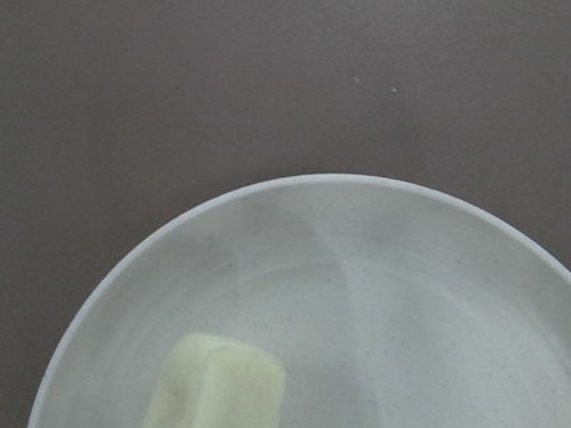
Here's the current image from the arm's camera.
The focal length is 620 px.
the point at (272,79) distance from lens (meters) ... 0.243
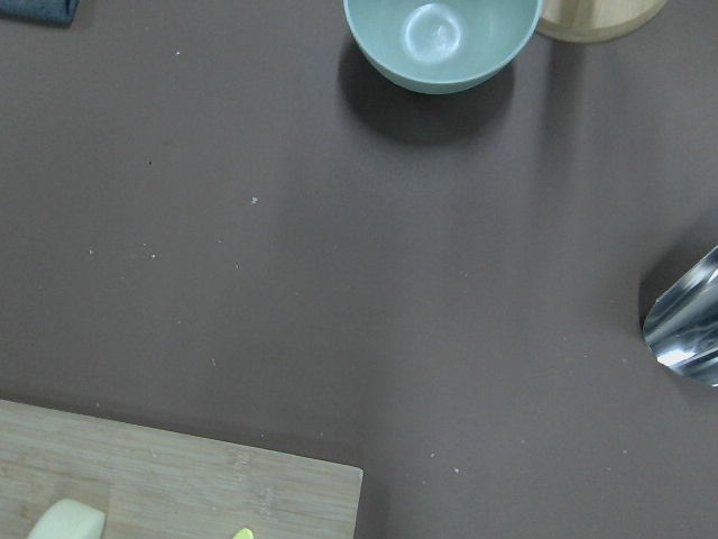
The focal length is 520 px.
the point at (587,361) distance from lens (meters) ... 0.375
